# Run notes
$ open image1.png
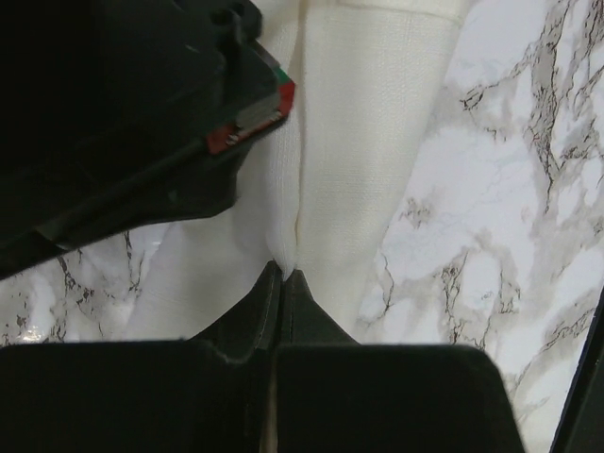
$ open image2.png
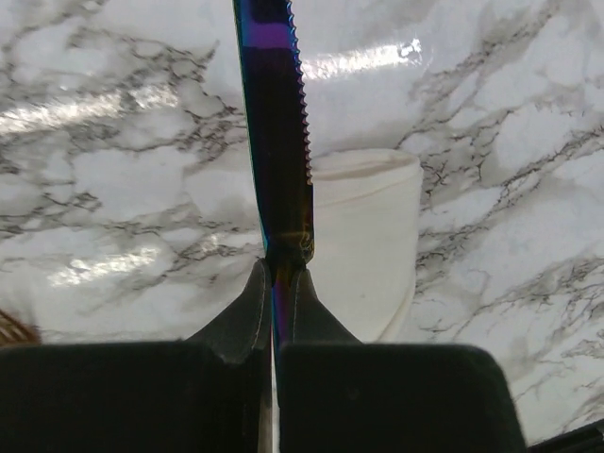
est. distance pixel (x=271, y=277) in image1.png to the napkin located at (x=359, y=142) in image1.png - 6.5 cm
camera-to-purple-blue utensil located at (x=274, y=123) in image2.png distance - 11.5 cm
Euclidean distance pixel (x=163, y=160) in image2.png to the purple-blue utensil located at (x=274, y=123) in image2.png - 11.7 cm
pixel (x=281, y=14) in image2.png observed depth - 11.1 cm
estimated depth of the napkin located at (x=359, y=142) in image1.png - 14.8 cm
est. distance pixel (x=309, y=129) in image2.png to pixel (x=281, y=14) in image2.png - 11.1 cm
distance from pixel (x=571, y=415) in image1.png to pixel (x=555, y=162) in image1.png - 17.9 cm
